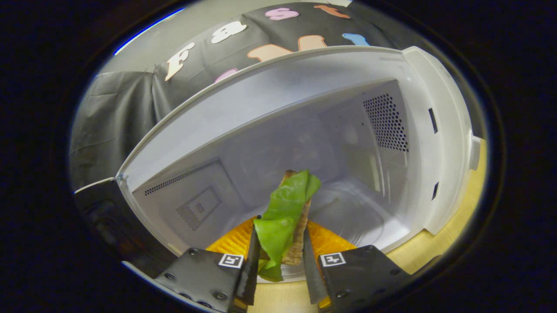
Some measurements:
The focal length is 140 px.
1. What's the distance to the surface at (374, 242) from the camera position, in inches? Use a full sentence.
The surface at (374, 242) sits 4.3 in from the camera.
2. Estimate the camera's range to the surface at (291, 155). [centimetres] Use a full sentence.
The camera sees the surface at (291, 155) at a depth of 37.2 cm.
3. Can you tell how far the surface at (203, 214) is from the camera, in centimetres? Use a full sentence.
Looking through the camera, the surface at (203, 214) is about 22.2 cm away.
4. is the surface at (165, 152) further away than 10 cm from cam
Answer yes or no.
no
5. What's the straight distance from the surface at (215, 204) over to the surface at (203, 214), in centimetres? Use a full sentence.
The straight-line distance between the surface at (215, 204) and the surface at (203, 214) is 6.0 cm.
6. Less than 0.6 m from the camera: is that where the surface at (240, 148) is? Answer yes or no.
yes
